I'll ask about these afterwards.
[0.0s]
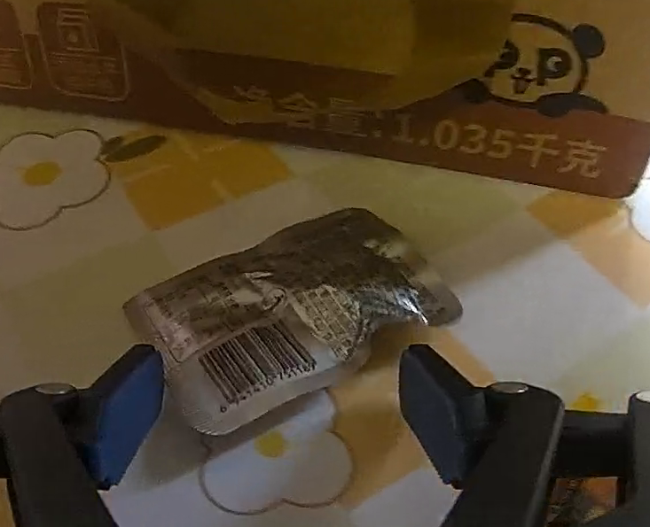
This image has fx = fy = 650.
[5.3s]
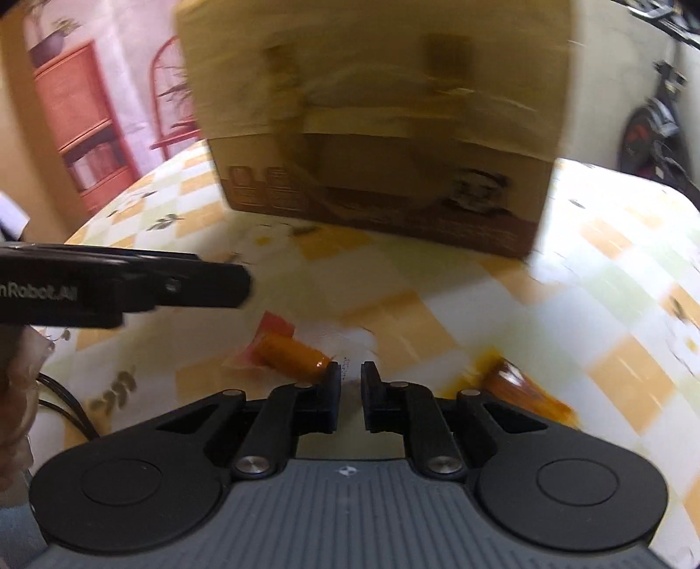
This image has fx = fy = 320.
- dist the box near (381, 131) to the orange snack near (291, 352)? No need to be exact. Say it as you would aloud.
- One hundred forty-two millimetres.
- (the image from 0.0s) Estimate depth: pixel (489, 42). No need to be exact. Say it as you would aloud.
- One hundred sixty-nine millimetres.
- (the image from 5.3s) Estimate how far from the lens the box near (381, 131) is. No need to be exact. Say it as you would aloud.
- One hundred eighty-eight millimetres.
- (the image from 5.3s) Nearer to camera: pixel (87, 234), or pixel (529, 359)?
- Pixel (529, 359).
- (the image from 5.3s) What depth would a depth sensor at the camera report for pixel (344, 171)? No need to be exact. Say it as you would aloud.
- Two hundred twenty-six millimetres.
